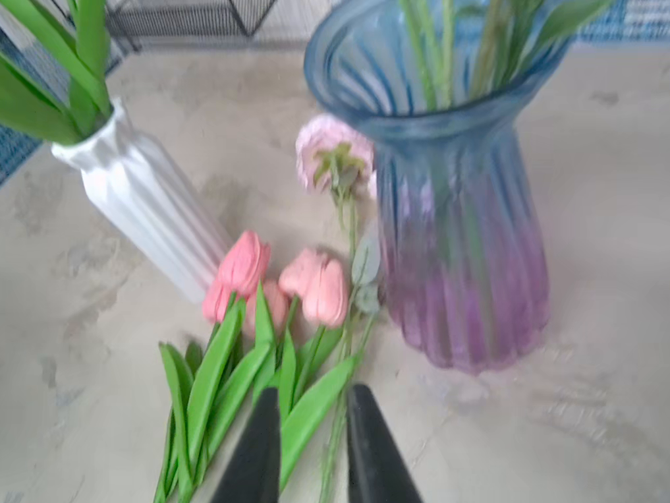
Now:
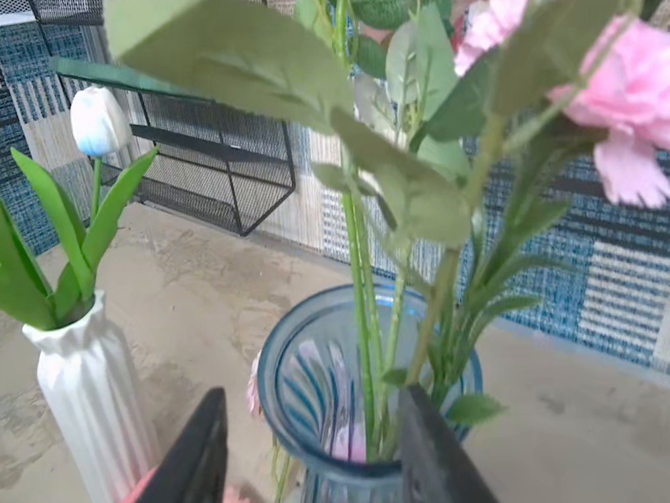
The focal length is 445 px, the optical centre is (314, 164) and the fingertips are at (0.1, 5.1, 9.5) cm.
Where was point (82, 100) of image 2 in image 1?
out of view
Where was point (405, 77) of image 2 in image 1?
out of view
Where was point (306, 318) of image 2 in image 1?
[343, 23]
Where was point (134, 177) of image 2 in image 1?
out of view
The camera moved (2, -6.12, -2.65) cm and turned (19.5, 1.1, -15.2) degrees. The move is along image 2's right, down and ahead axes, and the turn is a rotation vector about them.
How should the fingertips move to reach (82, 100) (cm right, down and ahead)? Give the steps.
Same point in image 1: out of view, so can't triangulate
Depth ≈ 29.2 cm
Right of the camera ≈ -15.3 cm
Down from the camera ≈ -3.9 cm
Offset = (right, down, depth) - fingertips = (-15.3, -3.9, 29.2) - (0.1, 5.1, 9.5) = (-15.4, -9.0, 19.7) cm
Between the fingers? no
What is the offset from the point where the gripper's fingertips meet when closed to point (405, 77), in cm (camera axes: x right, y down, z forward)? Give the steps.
Same point in image 1: out of view, so can't triangulate
Depth ≈ 22.2 cm
Right of the camera ≈ 4.6 cm
Down from the camera ≈ -4.1 cm
Offset = (right, down, depth) - fingertips = (4.6, -4.1, 22.2) - (0.1, 5.1, 9.5) = (4.5, -9.2, 12.7) cm
Between the fingers? no
